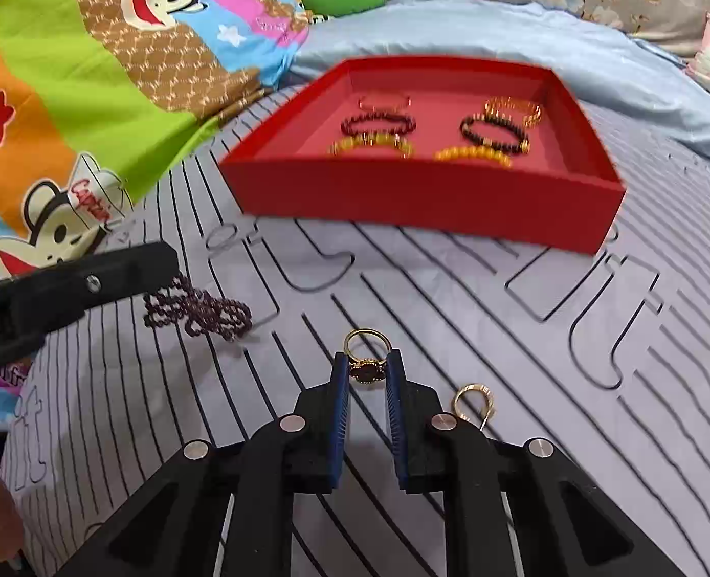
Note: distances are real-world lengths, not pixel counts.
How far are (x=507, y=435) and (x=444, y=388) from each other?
1.37 inches

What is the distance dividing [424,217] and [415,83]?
23.9 centimetres

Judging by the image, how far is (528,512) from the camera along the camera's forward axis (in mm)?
50

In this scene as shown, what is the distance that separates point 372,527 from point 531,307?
0.125m

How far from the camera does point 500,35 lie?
387 millimetres

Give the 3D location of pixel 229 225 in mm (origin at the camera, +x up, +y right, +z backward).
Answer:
(47, -95, -224)

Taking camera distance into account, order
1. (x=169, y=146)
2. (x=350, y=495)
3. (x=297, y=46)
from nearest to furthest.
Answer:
(x=350, y=495) → (x=169, y=146) → (x=297, y=46)

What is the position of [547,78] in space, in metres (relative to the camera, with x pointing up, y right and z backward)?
(0.223, 0.201, -0.234)

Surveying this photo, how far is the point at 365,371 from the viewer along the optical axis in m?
0.132

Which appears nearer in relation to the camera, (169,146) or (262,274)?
(262,274)

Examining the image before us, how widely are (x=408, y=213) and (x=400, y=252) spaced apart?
0.023 m

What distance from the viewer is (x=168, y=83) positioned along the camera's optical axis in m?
0.354

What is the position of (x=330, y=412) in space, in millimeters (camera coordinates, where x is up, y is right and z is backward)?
(-35, -7, -85)

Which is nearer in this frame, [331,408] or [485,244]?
[331,408]

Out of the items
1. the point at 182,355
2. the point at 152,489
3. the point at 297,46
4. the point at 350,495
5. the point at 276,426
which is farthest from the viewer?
the point at 297,46

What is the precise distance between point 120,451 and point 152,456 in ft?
0.099

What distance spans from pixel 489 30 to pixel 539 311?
0.597 meters

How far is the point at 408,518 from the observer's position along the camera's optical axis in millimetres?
99

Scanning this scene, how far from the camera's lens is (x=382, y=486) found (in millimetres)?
109

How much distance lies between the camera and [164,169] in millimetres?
357

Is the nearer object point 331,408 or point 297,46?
point 331,408

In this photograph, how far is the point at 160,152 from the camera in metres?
0.336

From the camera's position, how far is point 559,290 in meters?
0.140
